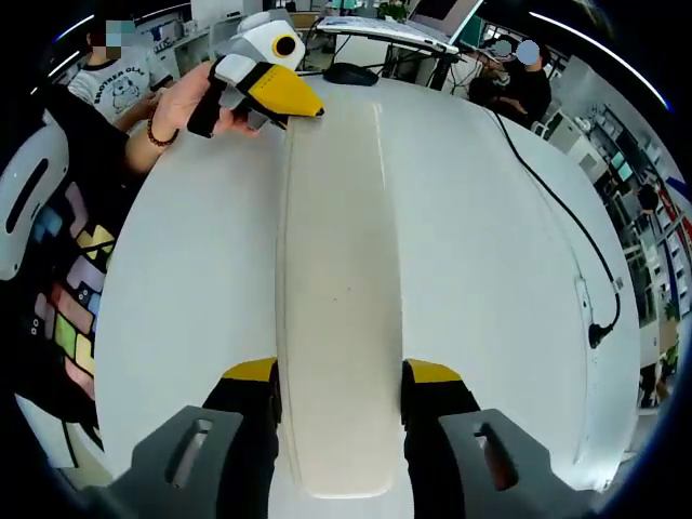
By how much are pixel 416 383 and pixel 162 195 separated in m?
0.272

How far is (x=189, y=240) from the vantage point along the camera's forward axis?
0.162 meters

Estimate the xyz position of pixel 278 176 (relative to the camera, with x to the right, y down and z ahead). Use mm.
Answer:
(-61, -78, 199)

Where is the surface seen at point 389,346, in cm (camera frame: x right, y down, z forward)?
(2.1, 4.0, 9.7)

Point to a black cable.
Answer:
[580, 224]

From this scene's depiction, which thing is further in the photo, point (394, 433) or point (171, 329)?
point (171, 329)

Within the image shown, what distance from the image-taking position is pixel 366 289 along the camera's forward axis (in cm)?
10.1

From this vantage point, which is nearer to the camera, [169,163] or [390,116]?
[169,163]

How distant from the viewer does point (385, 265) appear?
104mm

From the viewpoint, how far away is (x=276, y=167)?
0.672 ft

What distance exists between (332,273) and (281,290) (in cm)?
2.4

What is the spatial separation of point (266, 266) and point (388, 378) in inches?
4.47

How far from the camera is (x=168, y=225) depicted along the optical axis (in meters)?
0.166

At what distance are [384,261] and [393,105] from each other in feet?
1.029

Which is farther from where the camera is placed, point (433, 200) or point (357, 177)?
point (433, 200)

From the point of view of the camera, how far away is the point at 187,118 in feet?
0.520

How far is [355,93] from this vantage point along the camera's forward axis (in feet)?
0.981

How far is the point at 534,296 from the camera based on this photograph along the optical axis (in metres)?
0.173
